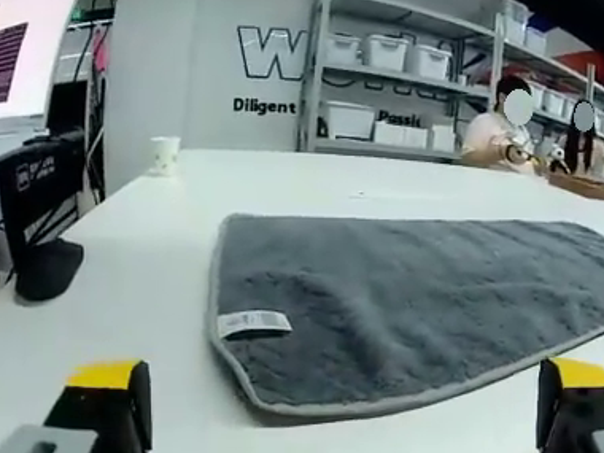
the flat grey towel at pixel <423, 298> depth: 0.291m
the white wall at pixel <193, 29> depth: 2.288m
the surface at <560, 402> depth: 0.062m
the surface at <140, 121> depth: 2.402m
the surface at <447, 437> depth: 0.148m
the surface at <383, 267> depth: 0.343m
